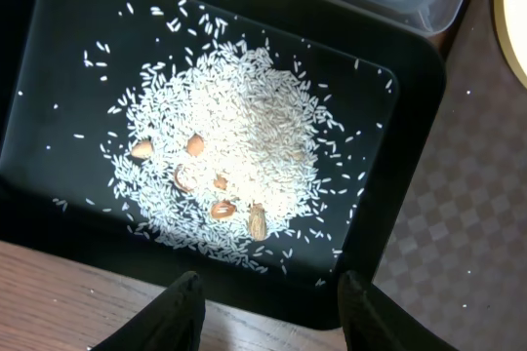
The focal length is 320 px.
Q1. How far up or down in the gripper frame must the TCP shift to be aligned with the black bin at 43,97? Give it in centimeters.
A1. 2.7 cm up.

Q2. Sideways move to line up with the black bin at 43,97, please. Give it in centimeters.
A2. 15.1 cm left.

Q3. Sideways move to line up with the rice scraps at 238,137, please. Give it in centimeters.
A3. 2.0 cm left.

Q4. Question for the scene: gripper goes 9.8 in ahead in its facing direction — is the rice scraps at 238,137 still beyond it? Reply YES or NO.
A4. NO.

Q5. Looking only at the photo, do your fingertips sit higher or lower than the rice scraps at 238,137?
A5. Lower.

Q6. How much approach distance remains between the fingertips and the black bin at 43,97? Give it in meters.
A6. 0.141 m.

